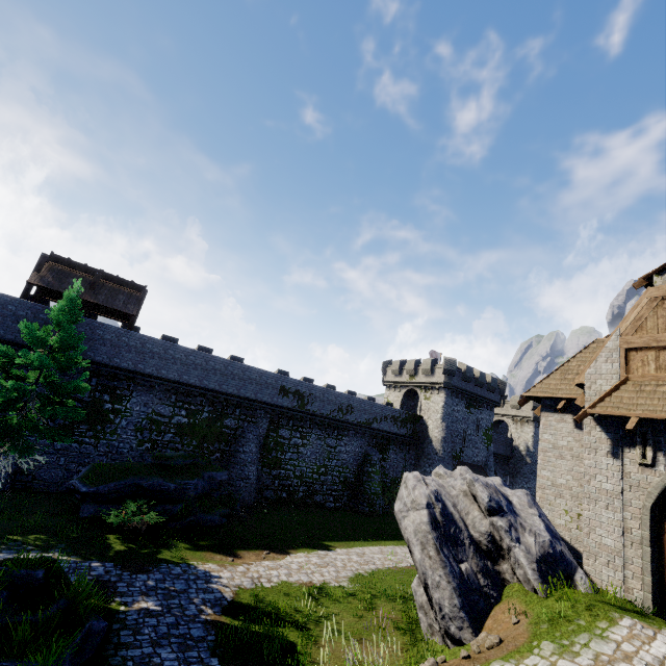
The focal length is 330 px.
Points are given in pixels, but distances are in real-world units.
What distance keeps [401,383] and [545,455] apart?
92.9ft

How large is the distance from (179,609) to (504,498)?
11351mm

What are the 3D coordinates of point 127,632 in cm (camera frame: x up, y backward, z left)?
(-848, -944, 582)

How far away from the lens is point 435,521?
34.8 ft

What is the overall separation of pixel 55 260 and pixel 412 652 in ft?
95.1

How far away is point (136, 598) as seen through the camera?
36.4 feet

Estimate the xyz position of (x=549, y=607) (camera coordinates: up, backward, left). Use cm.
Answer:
(-702, -852, -555)

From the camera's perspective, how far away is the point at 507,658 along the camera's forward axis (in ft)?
23.5

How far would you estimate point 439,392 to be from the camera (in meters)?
37.7

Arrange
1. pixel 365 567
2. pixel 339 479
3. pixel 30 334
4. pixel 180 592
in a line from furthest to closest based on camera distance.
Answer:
pixel 339 479 > pixel 365 567 > pixel 30 334 > pixel 180 592

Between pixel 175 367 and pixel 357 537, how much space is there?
58.1 feet

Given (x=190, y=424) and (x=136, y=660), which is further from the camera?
(x=190, y=424)

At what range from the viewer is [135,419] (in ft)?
75.6

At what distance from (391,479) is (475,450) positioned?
11089 mm

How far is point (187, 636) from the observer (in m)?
9.89

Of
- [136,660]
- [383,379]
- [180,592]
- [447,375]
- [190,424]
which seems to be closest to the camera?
[136,660]

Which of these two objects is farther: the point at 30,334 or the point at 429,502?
the point at 30,334

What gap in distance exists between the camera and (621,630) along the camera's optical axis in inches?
295

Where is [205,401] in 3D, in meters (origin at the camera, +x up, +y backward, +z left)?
(-5.24, -25.59, 9.80)

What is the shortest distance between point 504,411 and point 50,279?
5520 cm

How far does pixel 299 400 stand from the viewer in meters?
29.7

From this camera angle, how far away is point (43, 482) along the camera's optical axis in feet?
65.8

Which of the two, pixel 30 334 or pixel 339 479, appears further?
pixel 339 479
